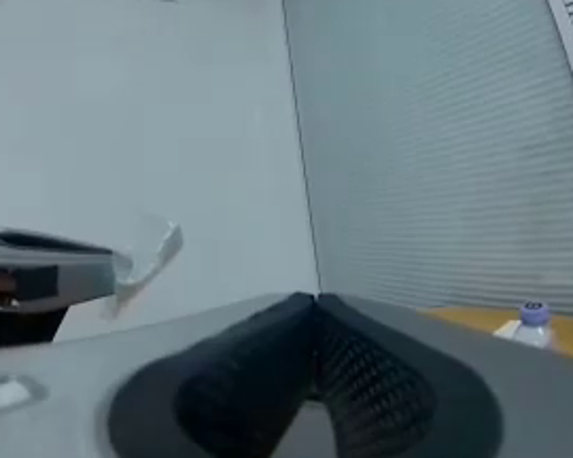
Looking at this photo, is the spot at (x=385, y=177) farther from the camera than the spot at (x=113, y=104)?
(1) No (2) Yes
1

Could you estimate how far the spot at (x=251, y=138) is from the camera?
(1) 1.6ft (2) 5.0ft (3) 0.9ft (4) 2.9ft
2

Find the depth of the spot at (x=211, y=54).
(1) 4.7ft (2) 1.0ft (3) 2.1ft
1

